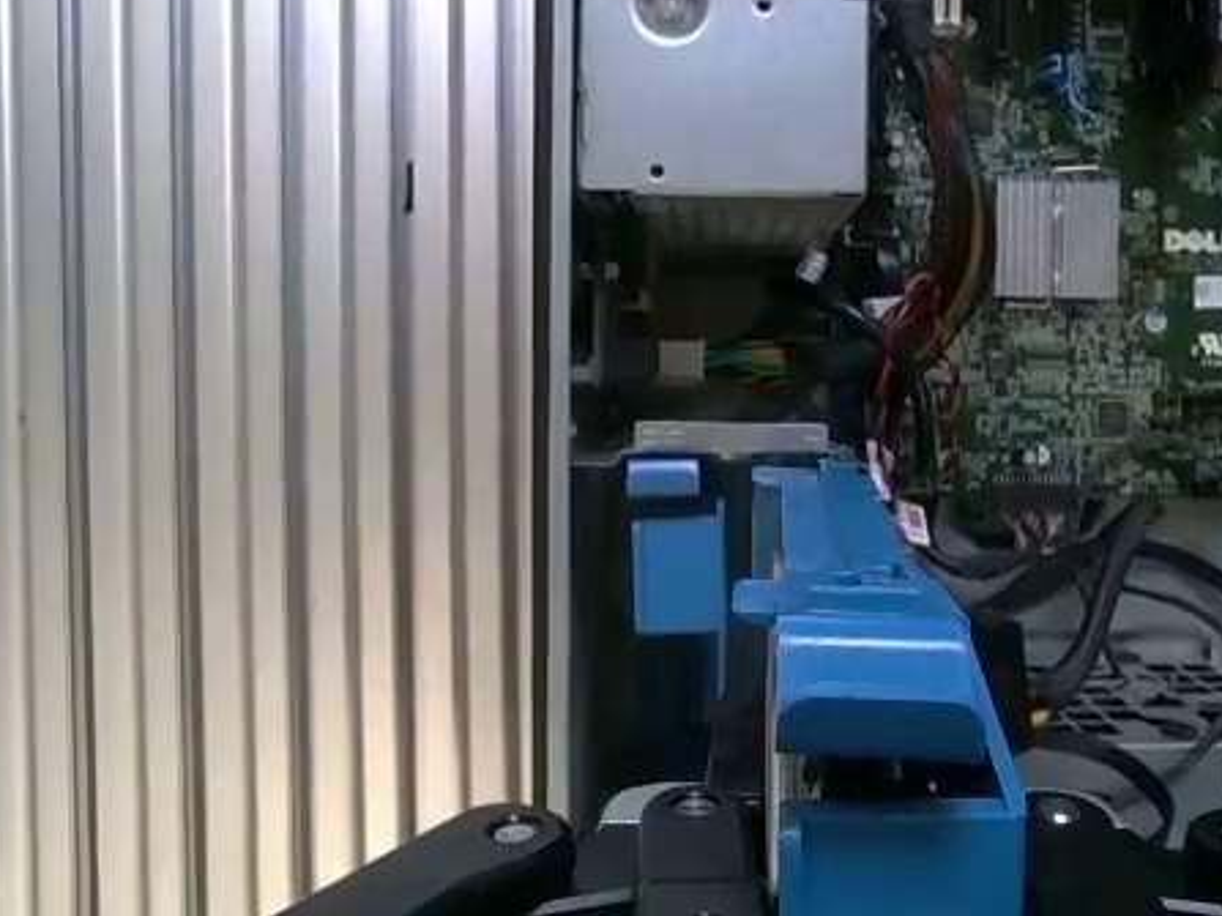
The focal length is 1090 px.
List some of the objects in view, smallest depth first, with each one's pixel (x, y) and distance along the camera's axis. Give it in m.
blue plastic latch: [679, 556]; 0.244 m
black cable: [1141, 777]; 0.306 m
black cable: [1012, 581]; 0.388 m

